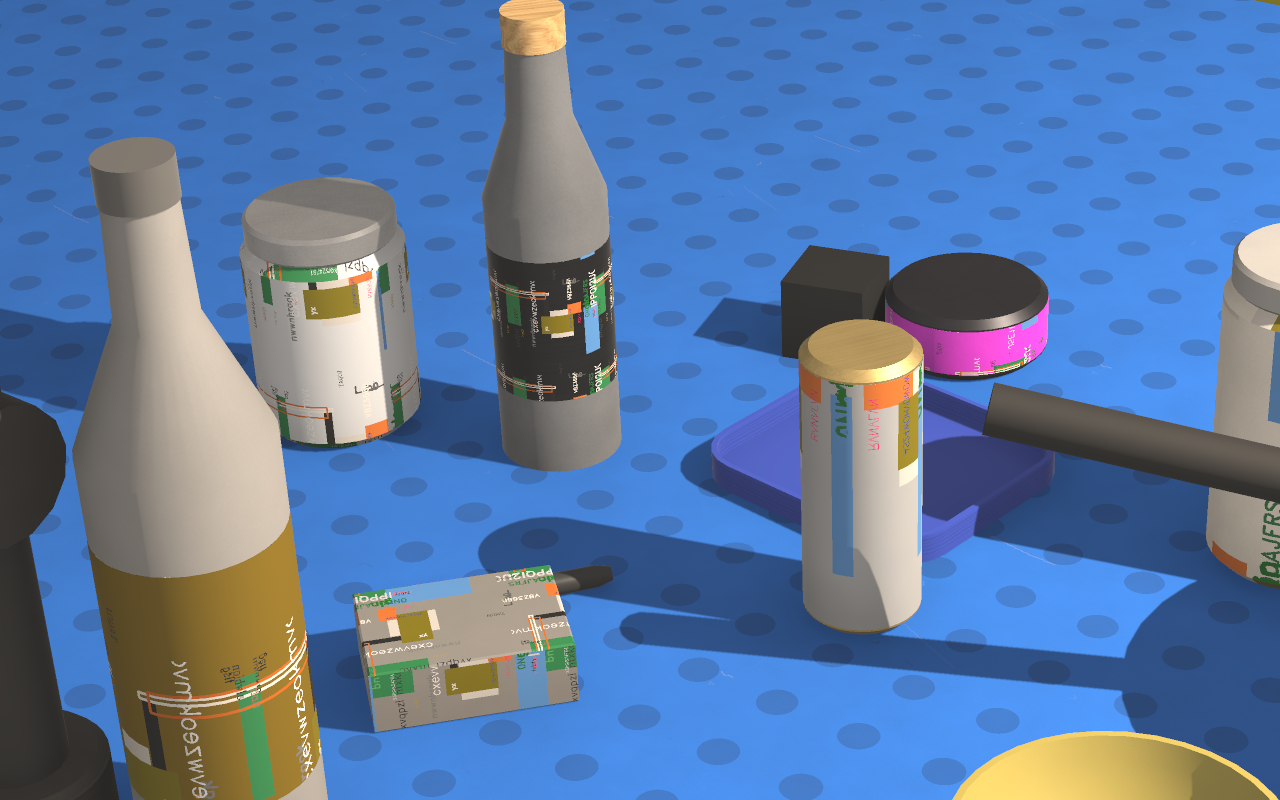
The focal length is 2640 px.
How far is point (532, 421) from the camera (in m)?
1.292
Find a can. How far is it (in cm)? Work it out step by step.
Pixel: (861, 475)
Opposite edges: (860, 319), (860, 633)
Size in pixels = 633 − 319 = 314 px
Real size ≈ 14.0 cm
Distance = focal length × real size / size in pixels = 2640 × 14.0 / 314 = 117.7 cm
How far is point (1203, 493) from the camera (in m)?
1.258
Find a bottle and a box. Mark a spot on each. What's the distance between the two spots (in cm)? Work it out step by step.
Bottle: at (188, 521), depth ≈ 95.0 cm
Box: at (465, 648), depth ≈ 112.2 cm
Difference in the image plane ≈ 10.8 cm
Depth difference = 112.2 − 95.0 = 17.2 cm
Distance = √(difference in the image plane² + depth difference²) = √(10.8² + 17.2²) = 20.3 cm
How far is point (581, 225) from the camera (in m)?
1.243
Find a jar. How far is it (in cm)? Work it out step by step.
Pixel: (330, 311)
Opposite edges: (313, 179), (349, 446)
Size in pixels = √((349 − 313)² + (446 − 179)²) = 269 px
Real size ≈ 13.5 cm
Distance = focal length × real size / size in pixels = 2640 × 13.5 / 269 = 132.5 cm
